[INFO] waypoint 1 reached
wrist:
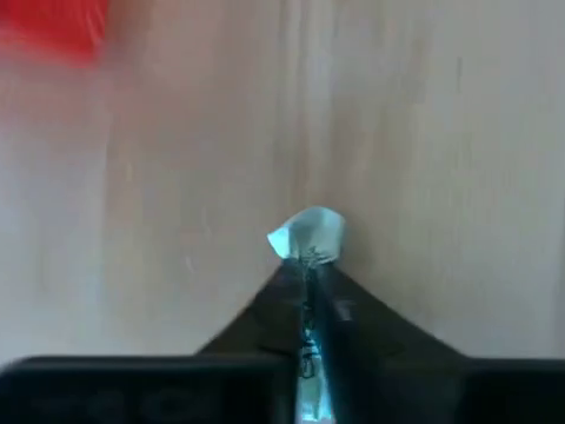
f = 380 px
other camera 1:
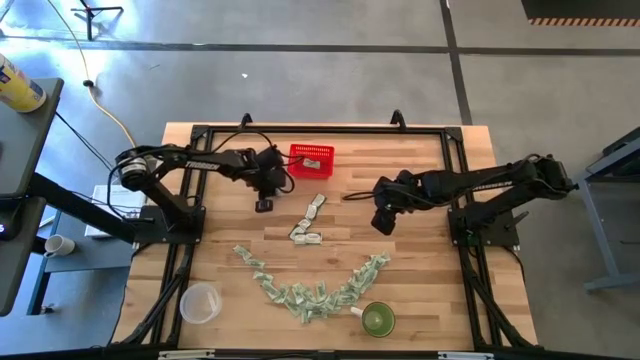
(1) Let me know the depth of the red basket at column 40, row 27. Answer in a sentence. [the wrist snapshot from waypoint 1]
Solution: The distance between the lens and the red basket at column 40, row 27 is 0.105 meters.
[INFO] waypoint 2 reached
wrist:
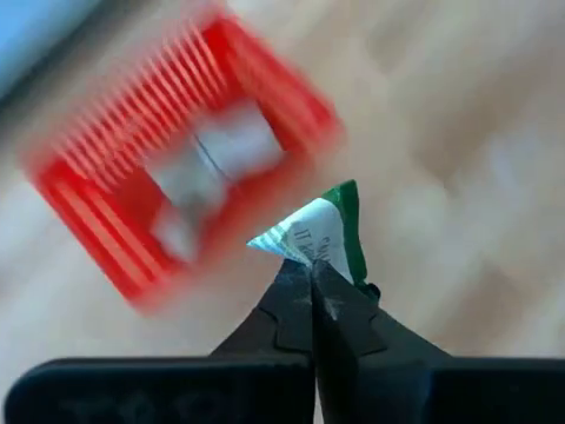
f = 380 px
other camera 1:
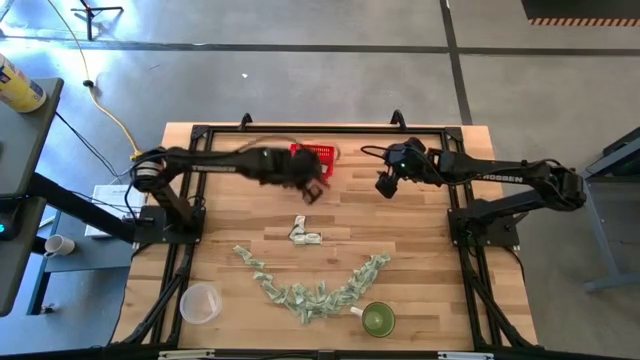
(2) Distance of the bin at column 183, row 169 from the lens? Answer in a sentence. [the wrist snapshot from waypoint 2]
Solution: The bin at column 183, row 169 appears at a camera distance of 0.264 meters.
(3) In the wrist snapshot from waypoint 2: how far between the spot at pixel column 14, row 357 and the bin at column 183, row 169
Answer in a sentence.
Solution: The bin at column 183, row 169 lies at a distance from the spot at pixel column 14, row 357 of about 0.172 meters.
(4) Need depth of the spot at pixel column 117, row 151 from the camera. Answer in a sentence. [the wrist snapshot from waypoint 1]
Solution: From where the picture was taken, the spot at pixel column 117, row 151 is about 0.110 meters away.
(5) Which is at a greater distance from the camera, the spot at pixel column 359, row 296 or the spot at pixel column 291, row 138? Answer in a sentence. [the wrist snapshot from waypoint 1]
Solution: Between the spot at pixel column 291, row 138 and the spot at pixel column 359, row 296, the one that lies farther from the camera is the spot at pixel column 291, row 138.
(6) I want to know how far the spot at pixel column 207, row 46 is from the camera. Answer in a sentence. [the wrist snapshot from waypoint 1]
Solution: The spot at pixel column 207, row 46 has a depth from the camera of 0.109 meters.
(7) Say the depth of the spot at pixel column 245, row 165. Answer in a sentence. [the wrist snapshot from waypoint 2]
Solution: The image puts the spot at pixel column 245, row 165 at a depth of 0.263 meters.
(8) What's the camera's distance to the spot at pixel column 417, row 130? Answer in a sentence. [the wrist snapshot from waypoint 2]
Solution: The spot at pixel column 417, row 130 sits 0.265 meters from the camera.
